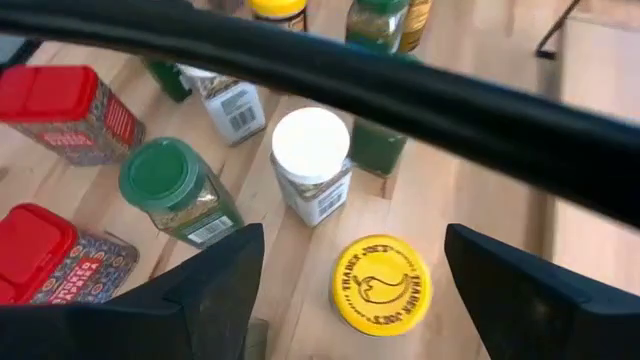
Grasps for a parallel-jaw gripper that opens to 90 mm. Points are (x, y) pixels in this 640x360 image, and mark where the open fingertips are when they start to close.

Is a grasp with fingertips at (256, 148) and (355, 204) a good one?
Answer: Yes

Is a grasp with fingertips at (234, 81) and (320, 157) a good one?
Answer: No

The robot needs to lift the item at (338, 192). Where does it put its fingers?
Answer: [[257, 166], [365, 159]]

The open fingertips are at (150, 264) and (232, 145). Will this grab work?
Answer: Yes

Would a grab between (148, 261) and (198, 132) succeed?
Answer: Yes

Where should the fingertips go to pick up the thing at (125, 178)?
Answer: [[137, 233], [217, 152]]

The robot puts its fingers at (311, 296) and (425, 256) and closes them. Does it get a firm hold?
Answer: Yes

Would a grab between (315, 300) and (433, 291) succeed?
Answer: Yes

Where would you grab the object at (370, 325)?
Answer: [[349, 231], [401, 347]]

